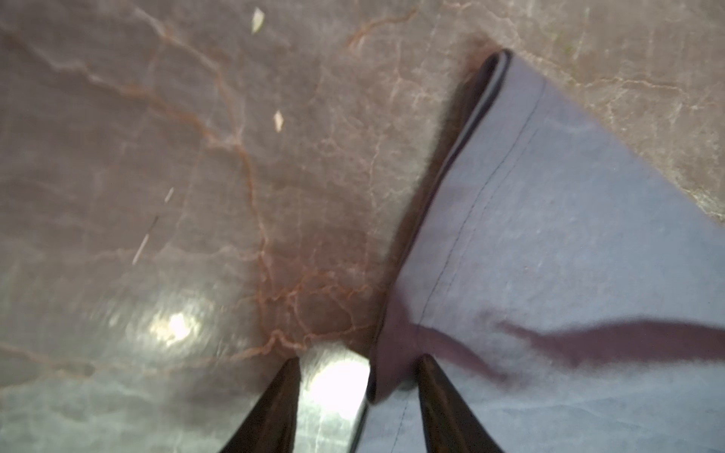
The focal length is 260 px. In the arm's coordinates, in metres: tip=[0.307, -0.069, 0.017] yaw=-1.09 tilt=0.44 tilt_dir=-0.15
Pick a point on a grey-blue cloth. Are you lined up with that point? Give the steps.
Grey-blue cloth: at (557, 291)
Going straight down, the gripper lands at: (350, 355)
Gap right in the image ≈ 0.092 m
Gap up in the image ≈ 0.021 m
Image right, in the arm's axes = (cos(yaw), sin(yaw)) = (cos(-1.09), sin(-1.09)) = (0.462, -0.887)
Image up, in the arm's axes = (-sin(yaw), cos(yaw)) = (0.887, 0.462)
Move = gap right * image right + gap up * image up = 0.092 * (0.462, -0.887) + 0.021 * (0.887, 0.462) = (0.061, -0.072) m
Target = tip + move = (0.307, -0.069) + (0.061, -0.072) = (0.368, -0.141) m
Distance to move = sqrt(0.061^2 + (-0.072)^2) = 0.094 m
Lined up (within 0.02 m)? 0.094 >= 0.02, so no
